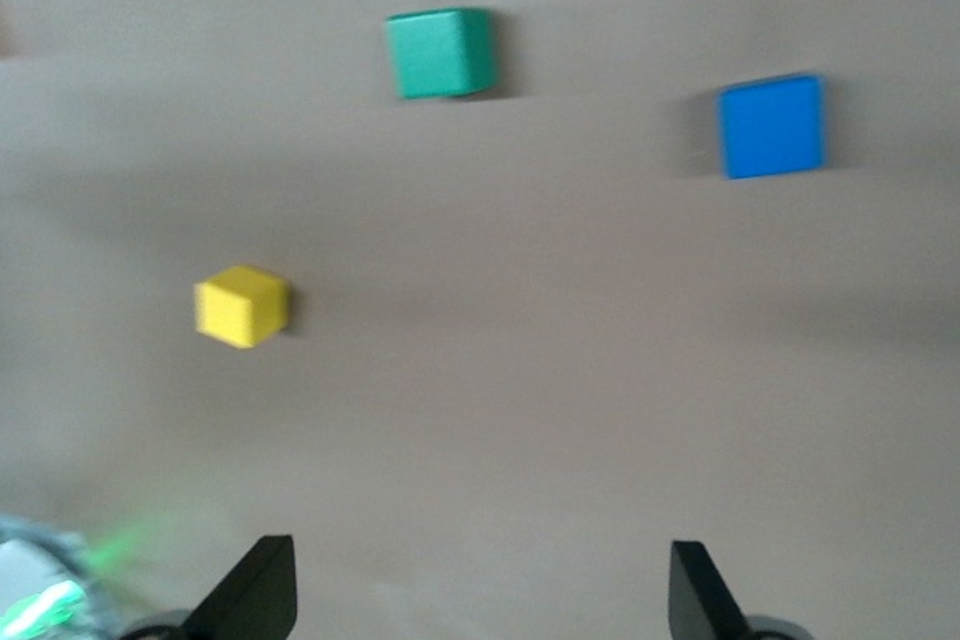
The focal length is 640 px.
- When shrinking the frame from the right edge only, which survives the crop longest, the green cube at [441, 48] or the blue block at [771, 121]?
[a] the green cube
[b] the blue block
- a
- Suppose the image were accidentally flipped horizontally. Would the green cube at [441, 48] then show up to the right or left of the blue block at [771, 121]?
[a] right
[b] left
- a
